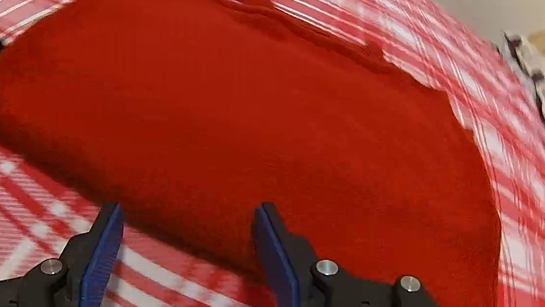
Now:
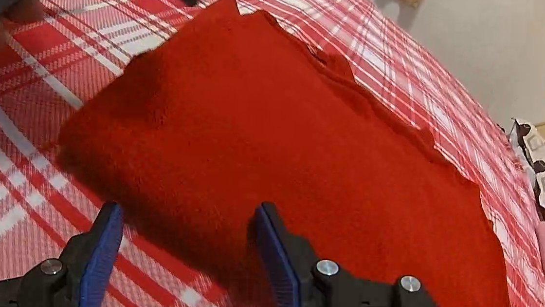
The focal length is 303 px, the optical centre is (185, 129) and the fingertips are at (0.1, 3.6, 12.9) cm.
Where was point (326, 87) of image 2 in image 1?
[238, 23]
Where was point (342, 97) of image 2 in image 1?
[258, 28]
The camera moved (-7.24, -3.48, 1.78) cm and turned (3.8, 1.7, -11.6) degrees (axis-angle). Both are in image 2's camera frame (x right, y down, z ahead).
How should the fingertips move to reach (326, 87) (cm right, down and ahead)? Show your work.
Same point in image 1: (238, 23)
Lens distortion: too large to triangulate
Depth by eye: about 23.3 cm
Right of the camera: about 11.8 cm
Down from the camera: about -3.5 cm
From the fingertips = (right, down, depth) - fingertips = (11.8, -3.5, 23.3) - (0.1, 3.6, 12.9) = (11.7, -7.1, 10.4) cm
Between the fingers? no
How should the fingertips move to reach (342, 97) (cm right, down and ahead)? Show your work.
Same point in image 1: (258, 28)
Lens distortion: too large to triangulate
Depth by eye: about 23.7 cm
Right of the camera: about 13.7 cm
Down from the camera: about -2.8 cm
From the fingertips = (right, down, depth) - fingertips = (13.7, -2.8, 23.7) - (0.1, 3.6, 12.9) = (13.6, -6.4, 10.8) cm
Between the fingers? no
